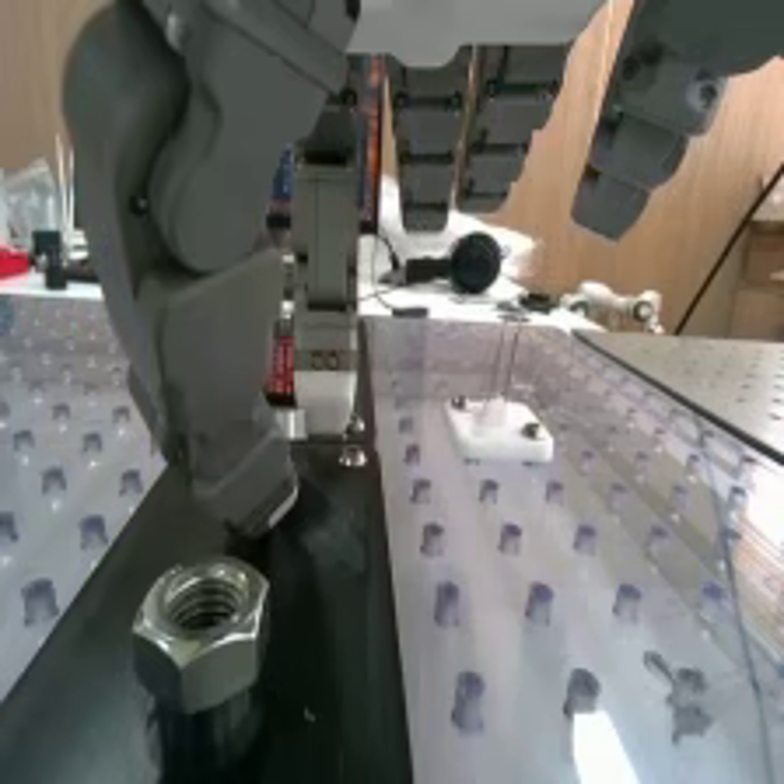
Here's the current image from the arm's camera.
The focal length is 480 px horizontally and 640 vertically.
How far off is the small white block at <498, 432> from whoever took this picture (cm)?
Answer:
19
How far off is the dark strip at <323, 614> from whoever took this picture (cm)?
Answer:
10
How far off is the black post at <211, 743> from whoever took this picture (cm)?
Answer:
7
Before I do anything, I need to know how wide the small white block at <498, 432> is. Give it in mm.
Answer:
27
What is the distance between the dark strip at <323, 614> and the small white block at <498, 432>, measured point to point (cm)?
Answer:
11
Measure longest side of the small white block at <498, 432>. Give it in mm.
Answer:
40
